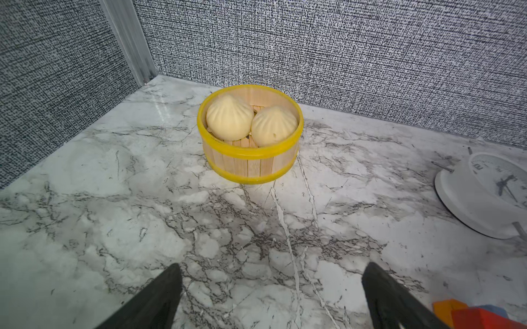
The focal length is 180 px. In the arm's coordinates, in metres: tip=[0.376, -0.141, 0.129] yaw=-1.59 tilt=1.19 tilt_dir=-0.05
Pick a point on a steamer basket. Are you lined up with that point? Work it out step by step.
Steamer basket: at (250, 159)
Spot straight below the gripper: (257, 308)
Error right in the image ≈ -0.018 m
Error up in the image ≈ 0.145 m
Image right, in the arm's axes = (cos(yaw), sin(yaw)) = (cos(-1.59), sin(-1.59)) = (-0.019, -1.000)
Image up, in the arm's axes = (-sin(yaw), cos(yaw)) = (1.000, -0.019)
Move = error right · image right + error up · image up = -0.018 · (-0.019, -1.000) + 0.145 · (1.000, -0.019) = (0.145, 0.015) m
Goal = tip + move = (0.376, -0.141) + (0.145, 0.015) = (0.521, -0.126) m
Length of the move = √(0.145² + 0.015²) = 0.146 m
Lined up (within 0.02 m)? 0.146 ≥ 0.02, so no
